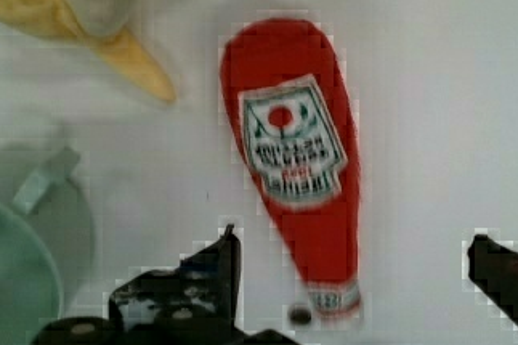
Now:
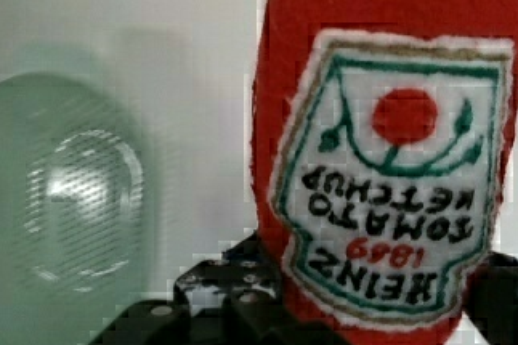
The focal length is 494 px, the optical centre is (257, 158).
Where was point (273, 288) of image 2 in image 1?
on the gripper
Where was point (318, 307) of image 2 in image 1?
moved
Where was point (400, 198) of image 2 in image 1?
moved
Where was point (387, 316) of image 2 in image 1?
moved
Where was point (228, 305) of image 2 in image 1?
on the gripper
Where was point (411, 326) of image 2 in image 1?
moved
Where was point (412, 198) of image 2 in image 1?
moved
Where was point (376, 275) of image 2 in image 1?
moved
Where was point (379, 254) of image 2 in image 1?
moved
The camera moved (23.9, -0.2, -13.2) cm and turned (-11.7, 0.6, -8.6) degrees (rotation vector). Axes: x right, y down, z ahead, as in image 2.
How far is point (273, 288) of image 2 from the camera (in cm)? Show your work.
In image 1: it moves with the camera, so can't triangulate
Depth: about 11.7 cm
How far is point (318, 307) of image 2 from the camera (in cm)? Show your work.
In image 1: it moved, so can't triangulate
Depth: about 12.3 cm
